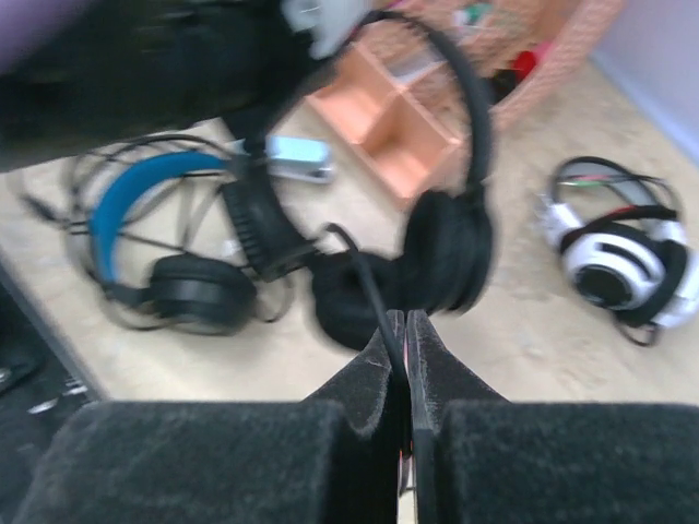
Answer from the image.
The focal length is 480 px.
If this shot were displayed unmirrored, unlike a selfie preview, is the white-and-black headset on the right or left of the blue-headband headphones? Answer: right
In a Ken Burns effect going from the white-and-black headset to the blue-headband headphones, does the view drift right or left? Answer: left
